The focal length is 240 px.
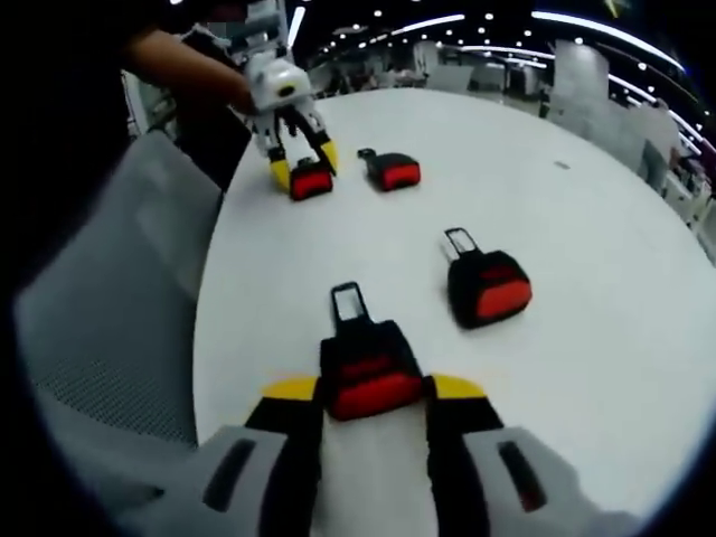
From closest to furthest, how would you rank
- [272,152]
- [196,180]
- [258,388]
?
1. [258,388]
2. [272,152]
3. [196,180]

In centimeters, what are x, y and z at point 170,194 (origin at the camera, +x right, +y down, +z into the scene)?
(-25.9, -10.7, 22.0)

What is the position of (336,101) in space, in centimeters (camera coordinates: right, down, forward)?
(-15.7, -92.1, 100.4)

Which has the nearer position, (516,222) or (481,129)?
(516,222)

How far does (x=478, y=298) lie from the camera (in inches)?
5.00

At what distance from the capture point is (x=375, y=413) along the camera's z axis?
4.19 inches

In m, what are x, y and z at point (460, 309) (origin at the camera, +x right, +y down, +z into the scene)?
(0.060, 0.022, 0.141)

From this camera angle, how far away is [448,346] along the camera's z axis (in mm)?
135

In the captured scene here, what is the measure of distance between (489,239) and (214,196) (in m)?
0.41

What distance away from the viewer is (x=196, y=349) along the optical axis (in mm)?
150

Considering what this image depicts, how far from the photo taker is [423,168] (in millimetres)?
296

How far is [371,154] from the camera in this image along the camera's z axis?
0.34 m

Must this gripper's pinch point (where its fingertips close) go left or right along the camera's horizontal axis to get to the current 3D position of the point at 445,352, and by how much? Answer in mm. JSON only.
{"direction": "right", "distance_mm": 45}

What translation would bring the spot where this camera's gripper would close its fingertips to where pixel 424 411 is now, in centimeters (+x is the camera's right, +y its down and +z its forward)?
(2.8, 1.3, -1.4)

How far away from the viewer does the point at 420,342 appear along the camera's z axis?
0.14 metres

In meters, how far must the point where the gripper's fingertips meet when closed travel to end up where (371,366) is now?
0.03

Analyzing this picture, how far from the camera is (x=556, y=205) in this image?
8.70 inches

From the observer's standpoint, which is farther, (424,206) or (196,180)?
(196,180)

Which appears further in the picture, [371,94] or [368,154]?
[371,94]

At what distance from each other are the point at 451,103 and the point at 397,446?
1.05 meters

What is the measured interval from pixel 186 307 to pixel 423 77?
17.729 ft

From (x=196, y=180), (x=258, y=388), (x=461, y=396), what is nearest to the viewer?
(x=461, y=396)

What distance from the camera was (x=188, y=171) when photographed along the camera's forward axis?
27.7 cm

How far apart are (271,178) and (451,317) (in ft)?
1.12

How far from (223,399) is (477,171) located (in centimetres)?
37.7

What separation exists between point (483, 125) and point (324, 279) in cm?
59.0

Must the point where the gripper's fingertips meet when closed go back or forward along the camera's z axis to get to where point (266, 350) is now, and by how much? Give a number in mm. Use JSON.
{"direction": "forward", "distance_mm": 21}
